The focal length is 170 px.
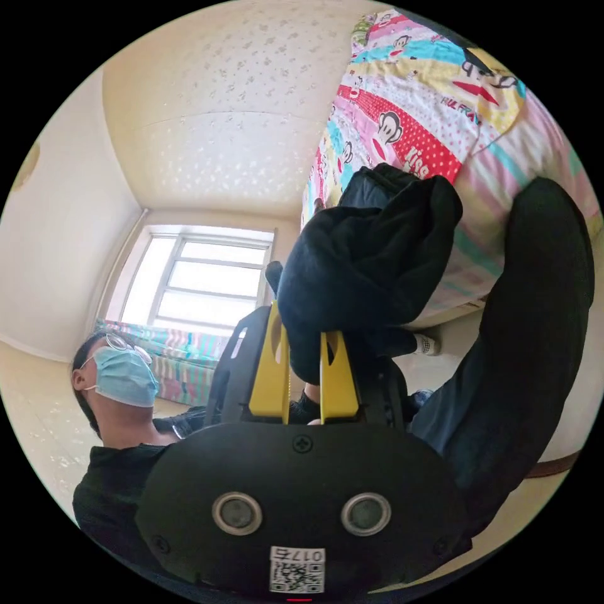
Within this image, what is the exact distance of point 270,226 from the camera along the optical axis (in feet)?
7.159

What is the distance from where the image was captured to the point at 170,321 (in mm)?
1715

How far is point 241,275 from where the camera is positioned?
211.8cm

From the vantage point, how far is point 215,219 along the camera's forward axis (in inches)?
80.66

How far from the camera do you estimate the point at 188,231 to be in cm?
205.5

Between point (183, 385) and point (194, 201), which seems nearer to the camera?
point (183, 385)

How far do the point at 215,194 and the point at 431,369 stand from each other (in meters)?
2.770

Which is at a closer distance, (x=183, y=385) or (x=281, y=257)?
(x=183, y=385)

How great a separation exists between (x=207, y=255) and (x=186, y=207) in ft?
2.743

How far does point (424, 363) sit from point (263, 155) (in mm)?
2260

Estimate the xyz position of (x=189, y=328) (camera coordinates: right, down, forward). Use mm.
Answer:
(-1272, 229, 1751)

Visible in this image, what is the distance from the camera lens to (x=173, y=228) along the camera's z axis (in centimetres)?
196.1

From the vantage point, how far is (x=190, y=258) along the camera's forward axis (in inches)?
79.86

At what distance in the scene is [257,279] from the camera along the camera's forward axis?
2.144 meters

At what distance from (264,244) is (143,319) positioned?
6.137ft

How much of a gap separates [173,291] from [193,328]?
1.838 feet

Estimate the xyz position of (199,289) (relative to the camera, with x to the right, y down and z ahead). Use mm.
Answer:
(-1250, -227, 1922)

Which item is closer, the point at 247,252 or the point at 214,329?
the point at 214,329

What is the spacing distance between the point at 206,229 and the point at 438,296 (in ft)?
8.461

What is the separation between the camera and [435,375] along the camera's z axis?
74.6cm

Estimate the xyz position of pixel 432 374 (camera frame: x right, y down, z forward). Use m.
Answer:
(0.721, 0.365, 0.771)
